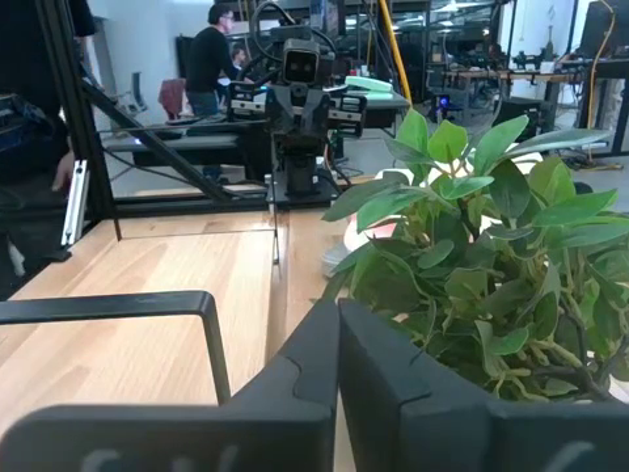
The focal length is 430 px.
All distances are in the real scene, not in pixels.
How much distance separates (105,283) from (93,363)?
13.9cm

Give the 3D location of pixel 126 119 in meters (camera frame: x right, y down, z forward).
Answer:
(-0.318, -0.196, 0.704)

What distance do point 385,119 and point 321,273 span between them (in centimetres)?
63.2

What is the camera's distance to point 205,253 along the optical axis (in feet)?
1.589

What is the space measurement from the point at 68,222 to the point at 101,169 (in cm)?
11.5

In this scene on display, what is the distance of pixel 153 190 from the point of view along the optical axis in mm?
868

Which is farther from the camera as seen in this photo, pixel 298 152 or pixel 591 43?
pixel 591 43

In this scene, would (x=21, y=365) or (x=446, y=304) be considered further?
(x=21, y=365)

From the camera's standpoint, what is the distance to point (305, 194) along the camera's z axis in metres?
0.759

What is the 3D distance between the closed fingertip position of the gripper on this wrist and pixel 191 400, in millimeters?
202

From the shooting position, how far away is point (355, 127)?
0.581 m

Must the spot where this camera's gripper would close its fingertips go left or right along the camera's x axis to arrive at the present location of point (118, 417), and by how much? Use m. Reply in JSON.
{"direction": "left", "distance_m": 0.023}

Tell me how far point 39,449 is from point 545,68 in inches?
224.16

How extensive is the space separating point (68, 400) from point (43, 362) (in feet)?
0.191

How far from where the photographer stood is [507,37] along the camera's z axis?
4879 millimetres

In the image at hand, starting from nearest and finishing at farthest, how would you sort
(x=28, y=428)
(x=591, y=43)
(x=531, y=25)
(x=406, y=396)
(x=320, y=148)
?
(x=28, y=428)
(x=406, y=396)
(x=320, y=148)
(x=591, y=43)
(x=531, y=25)

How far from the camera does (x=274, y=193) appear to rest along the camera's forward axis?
2.482ft

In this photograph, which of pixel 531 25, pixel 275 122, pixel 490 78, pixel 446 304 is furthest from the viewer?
pixel 490 78

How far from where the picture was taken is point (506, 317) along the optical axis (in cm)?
18.3

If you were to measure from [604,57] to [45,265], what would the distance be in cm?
520.8

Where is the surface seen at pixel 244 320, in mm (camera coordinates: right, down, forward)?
(-59, 71, 354)

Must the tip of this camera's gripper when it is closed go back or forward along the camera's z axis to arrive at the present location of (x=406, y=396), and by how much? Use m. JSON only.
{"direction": "back", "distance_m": 0.046}

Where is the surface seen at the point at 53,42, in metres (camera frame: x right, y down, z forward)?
(-0.408, -0.301, 0.643)

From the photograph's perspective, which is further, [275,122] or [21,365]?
[275,122]

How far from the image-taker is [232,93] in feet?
1.825

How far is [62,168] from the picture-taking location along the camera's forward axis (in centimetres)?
77.6

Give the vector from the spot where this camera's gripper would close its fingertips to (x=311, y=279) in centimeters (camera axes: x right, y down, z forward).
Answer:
(-1.1, 3.3, 40.2)
